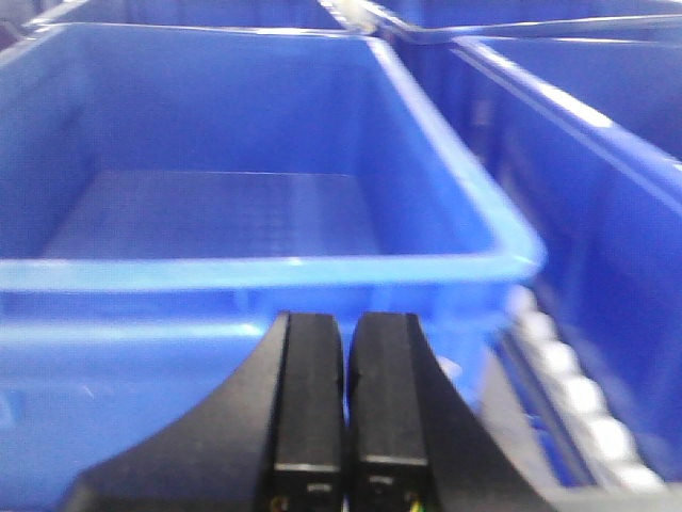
nearest to cam (the point at [633, 238]|the point at [493, 177]): the point at [633, 238]
the point at [567, 442] camera depth: 14 inches
the point at [632, 296] distance from lens: 13 inches
the point at [530, 42] z-depth: 24 inches
